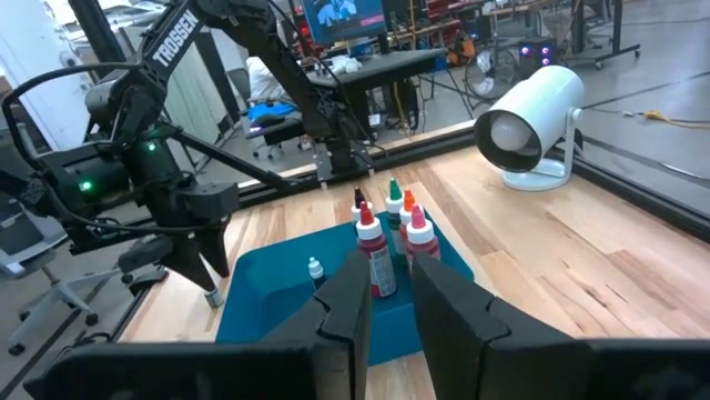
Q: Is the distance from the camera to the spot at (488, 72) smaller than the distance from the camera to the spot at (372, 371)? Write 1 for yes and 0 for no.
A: 0
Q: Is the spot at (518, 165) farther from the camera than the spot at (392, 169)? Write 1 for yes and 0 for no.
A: 0
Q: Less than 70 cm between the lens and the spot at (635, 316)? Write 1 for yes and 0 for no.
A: 1
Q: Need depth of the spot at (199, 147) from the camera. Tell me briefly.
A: About 74.5 cm from the camera.
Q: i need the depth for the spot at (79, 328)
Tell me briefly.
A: Around 208.3 cm.
